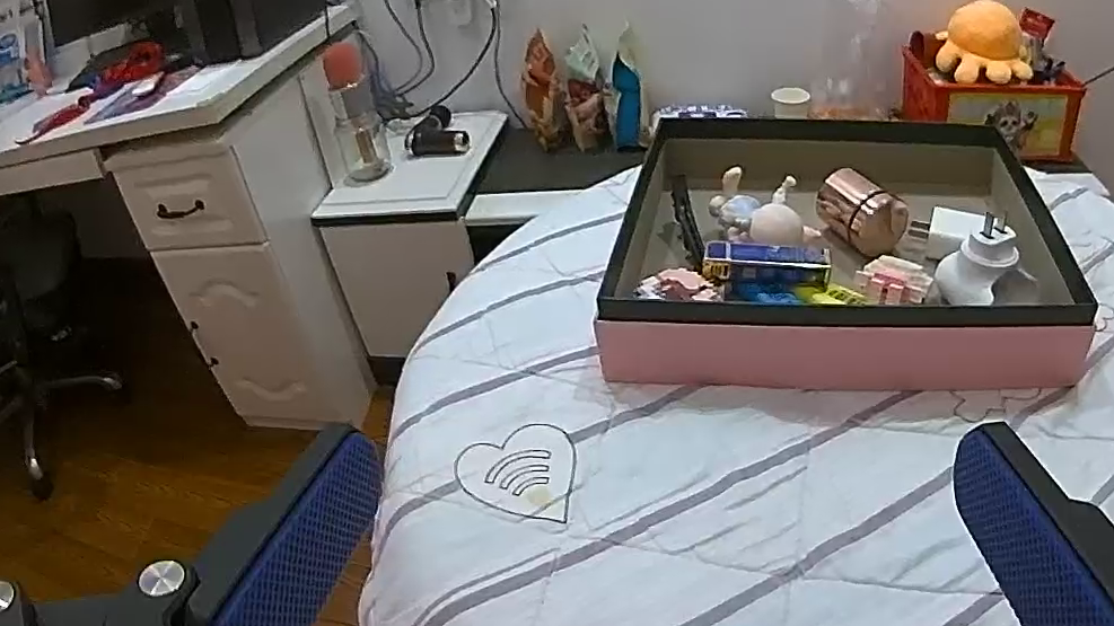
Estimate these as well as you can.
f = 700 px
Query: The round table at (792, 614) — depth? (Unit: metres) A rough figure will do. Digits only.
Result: 0.26
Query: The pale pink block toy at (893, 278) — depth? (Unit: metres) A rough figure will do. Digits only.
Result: 0.40
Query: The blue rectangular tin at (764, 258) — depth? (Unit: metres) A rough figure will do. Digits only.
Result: 0.43
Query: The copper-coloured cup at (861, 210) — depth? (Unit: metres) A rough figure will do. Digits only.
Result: 0.46
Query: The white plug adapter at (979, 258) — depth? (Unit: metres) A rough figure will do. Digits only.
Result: 0.39
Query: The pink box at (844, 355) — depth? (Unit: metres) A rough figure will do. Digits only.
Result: 0.36
